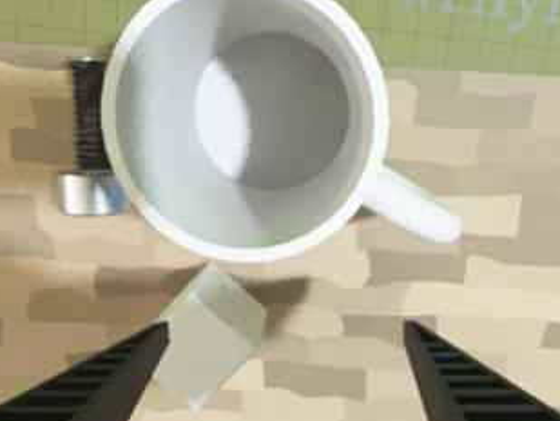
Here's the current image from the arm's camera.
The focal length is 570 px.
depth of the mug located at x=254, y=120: 22.3 cm
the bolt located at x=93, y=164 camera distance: 21.1 cm
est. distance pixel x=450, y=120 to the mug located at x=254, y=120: 7.7 cm
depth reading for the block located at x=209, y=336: 20.2 cm
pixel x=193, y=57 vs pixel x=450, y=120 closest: Pixel x=193, y=57
